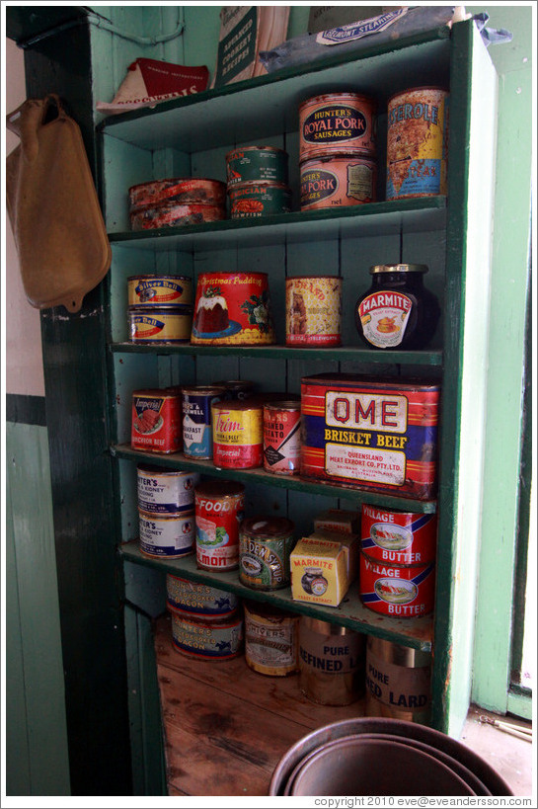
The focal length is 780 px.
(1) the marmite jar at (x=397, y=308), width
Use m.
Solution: 0.112 m
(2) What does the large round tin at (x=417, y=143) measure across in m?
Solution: 0.079 m
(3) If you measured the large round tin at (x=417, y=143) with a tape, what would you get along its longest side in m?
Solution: 0.142 m
